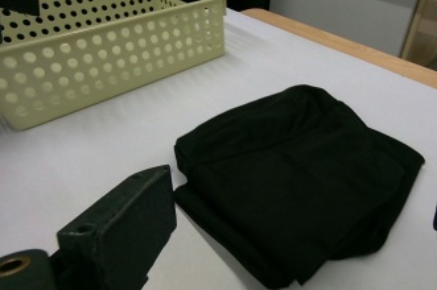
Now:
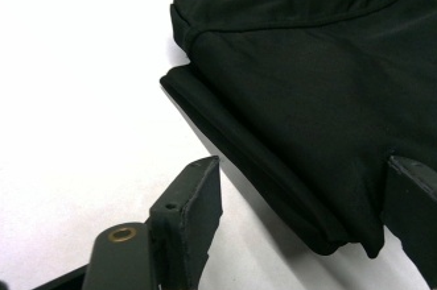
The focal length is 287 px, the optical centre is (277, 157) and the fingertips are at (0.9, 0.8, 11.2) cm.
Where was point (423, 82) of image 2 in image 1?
[332, 179]
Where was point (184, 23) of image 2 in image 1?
[184, 159]
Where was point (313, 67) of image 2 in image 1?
[265, 180]
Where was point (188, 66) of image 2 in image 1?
[187, 184]
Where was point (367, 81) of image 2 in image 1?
[298, 183]
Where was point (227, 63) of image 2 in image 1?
[213, 186]
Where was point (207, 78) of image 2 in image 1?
[200, 193]
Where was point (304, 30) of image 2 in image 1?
[259, 152]
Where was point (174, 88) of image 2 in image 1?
[180, 200]
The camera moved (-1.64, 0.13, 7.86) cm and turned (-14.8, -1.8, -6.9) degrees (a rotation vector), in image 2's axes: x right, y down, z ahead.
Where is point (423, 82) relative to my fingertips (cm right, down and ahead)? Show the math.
Same point in image 1: (332, 179)
Lens distortion: small
With the camera's turn undone = (332, 179) rotated by (14.8, 1.8, 6.9) degrees = (344, 112)
Parallax in x = 344 - 423 = -79 px
Pixels from centre = 344 - 277 = 67 px
Depth = (focal length · move right - pixels from centre · move ahead) / parallax = (287 · (-1.64) - 67 · 7.86) / (-79) = (-470.68 - 526.62) / (-79) = -997.3 / (-79) = 12.6 cm
Right of the camera = (x - centre x) · depth / focal length = (423 - 277) · 12.6 / 287 = 6.4 cm
Down from the camera = (y - centre y) · depth / focal length = (82 - 157) · 12.6 / 287 = -3.3 cm
From the fingertips = (right, down, depth) - fingertips = (6.4, -3.3, 12.6) - (0.9, 0.8, 11.2) = (5.5, -4.1, 1.4) cm
Between the fingers? no
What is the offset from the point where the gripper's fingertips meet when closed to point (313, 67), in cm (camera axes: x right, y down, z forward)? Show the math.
Same point in image 1: (265, 180)
Lens distortion: small
With the camera's turn undone = (265, 180) rotated by (14.8, 1.8, 6.9) degrees = (276, 104)
Parallax in x = 276 - 313 = -37 px
Pixels from centre = 276 - 277 = -1 px
Depth = (focal length · move right - pixels from centre · move ahead) / parallax = (287 · (-1.64) - (-1) · 7.86) / (-37) = (-470.68 - (-7.86)) / (-37) = -462.82 / (-37) = 12.5 cm
Right of the camera = (x - centre x) · depth / focal length = (313 - 277) · 12.5 / 287 = 1.6 cm
Down from the camera = (y - centre y) · depth / focal length = (67 - 157) · 12.5 / 287 = -3.9 cm
From the fingertips = (right, down, depth) - fingertips = (1.6, -3.9, 12.5) - (0.9, 0.8, 11.2) = (0.7, -4.7, 1.3) cm
Between the fingers? no
